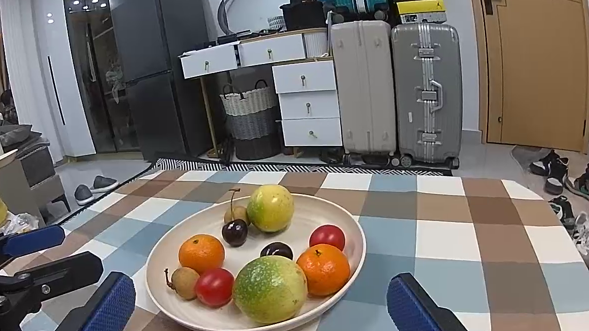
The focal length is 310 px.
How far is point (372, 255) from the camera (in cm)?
30.8
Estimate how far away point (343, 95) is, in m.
1.774
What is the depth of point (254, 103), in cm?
210.1
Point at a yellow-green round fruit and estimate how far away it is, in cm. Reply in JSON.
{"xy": [270, 209], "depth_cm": 35.0}
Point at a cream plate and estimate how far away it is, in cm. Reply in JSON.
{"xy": [312, 211], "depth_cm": 38.2}
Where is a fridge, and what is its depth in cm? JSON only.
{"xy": [156, 8], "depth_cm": 195.6}
